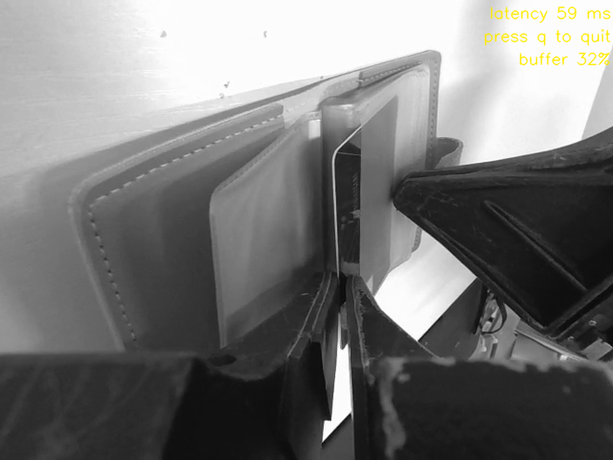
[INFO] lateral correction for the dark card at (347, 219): Right by 2 mm
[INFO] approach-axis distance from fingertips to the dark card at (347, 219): 11 mm
